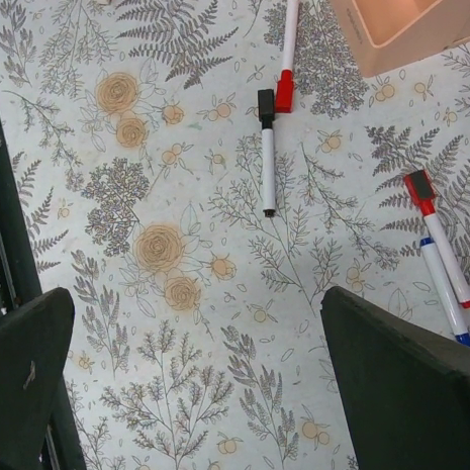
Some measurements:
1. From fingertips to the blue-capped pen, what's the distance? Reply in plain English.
Approximately 24.1 centimetres.
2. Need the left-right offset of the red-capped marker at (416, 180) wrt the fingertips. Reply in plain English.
16.2 centimetres right, approximately.
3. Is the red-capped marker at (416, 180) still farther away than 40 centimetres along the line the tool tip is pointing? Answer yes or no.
no
